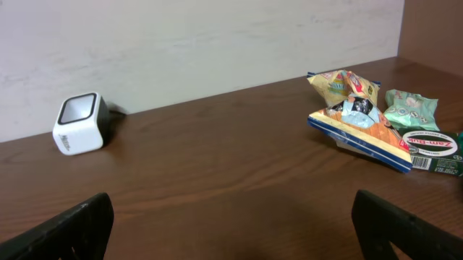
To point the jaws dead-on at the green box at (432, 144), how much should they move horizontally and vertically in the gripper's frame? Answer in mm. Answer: 261 mm right, 72 mm down
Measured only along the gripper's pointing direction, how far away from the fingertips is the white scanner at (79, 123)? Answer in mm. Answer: 327 mm
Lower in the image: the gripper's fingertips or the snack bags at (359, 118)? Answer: the gripper's fingertips
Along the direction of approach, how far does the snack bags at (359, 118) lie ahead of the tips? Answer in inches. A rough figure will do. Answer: 8 in
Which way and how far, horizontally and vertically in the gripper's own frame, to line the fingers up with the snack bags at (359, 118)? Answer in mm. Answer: 162 mm right, 39 mm down
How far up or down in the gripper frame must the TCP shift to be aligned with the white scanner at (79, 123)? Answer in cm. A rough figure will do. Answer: 10 cm down
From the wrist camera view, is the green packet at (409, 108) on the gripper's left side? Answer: no
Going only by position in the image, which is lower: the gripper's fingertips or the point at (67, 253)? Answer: the point at (67, 253)
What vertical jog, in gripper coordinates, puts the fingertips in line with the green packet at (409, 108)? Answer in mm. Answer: 52 mm down
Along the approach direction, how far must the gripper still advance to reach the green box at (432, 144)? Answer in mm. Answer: 196 mm
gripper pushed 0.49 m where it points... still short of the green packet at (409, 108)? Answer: no
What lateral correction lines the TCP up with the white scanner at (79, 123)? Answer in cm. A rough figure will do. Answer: 28 cm left
